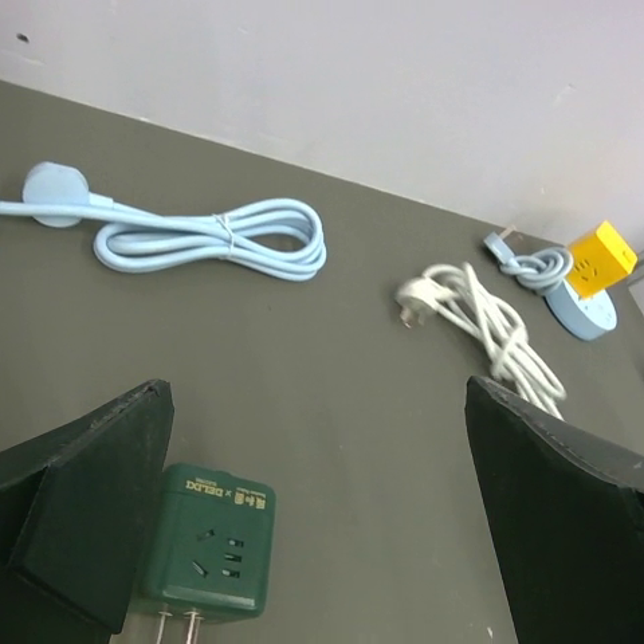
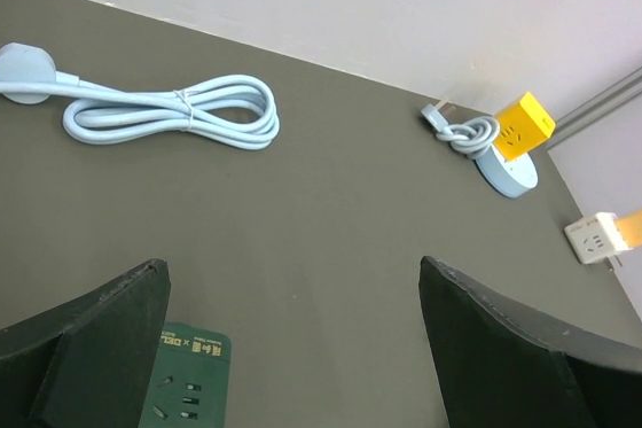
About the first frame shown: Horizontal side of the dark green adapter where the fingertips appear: right
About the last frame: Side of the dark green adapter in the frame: left.
